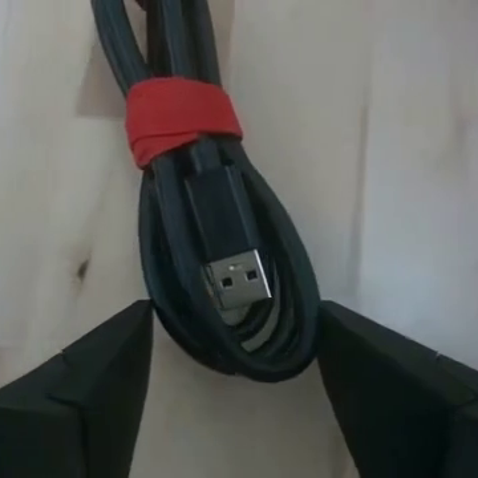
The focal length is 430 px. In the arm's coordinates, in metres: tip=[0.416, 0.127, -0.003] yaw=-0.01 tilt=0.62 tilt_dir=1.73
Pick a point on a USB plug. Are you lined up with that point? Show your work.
USB plug: pixel (235, 282)
Spot straight below the gripper: (235, 315)
Error right in the picture ≈ 0.001 m
Error up in the picture ≈ 0.007 m
Picture right, in the arm's axes = (cos(yaw), sin(yaw)) = (cos(-0.01), sin(-0.01)) = (1.000, -0.010)
Picture up, in the arm's axes = (-sin(yaw), cos(yaw)) = (0.010, 1.000)
Move = error right · picture right + error up · picture up = 0.001 · (1.000, -0.010) + 0.007 · (0.010, 1.000) = (0.001, 0.007) m
New position = tip + move = (0.416, 0.127) + (0.001, 0.007) = (0.417, 0.134) m
Length of the move = √(0.001² + 0.007²) = 0.007 m
Lined up (within 0.02 m)? 0.007 < 0.02, so yes
